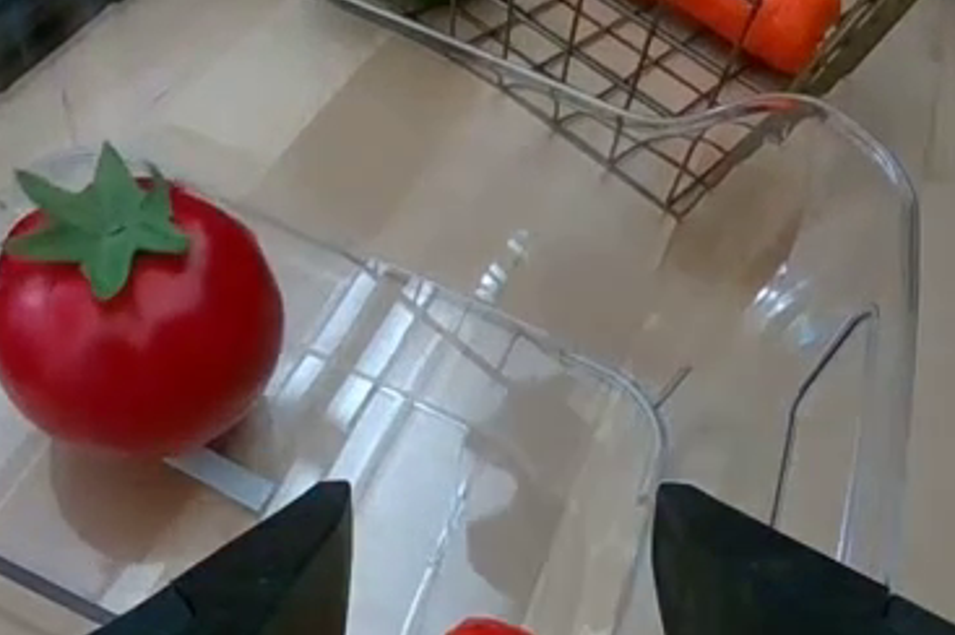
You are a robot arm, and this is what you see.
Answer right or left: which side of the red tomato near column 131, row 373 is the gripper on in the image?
right
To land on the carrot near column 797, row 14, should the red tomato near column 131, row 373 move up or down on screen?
up
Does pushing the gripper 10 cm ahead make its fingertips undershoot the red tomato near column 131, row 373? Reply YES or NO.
NO
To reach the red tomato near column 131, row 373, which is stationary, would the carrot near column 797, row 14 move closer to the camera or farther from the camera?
closer
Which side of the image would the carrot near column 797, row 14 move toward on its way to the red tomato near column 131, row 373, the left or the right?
left
